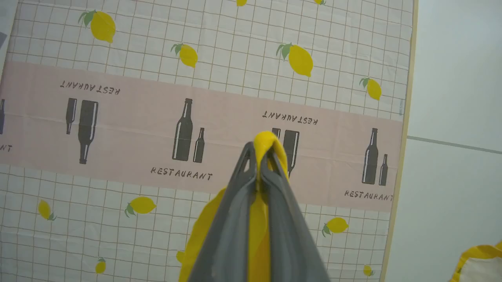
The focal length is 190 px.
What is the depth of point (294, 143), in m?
0.58
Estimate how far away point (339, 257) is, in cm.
59.1
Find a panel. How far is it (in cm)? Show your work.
Pixel: (156, 118)
Endpoints: (189, 189), (204, 89)
Span in the image = sqrt((204 - 189)**2 + (189 - 89)**2) = 101 px
True span ~ 29.3 cm
Distance from the camera = focal length * true span / span in the image = 190 * 29.3 / 101 = 55.1 cm
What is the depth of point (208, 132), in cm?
56.2
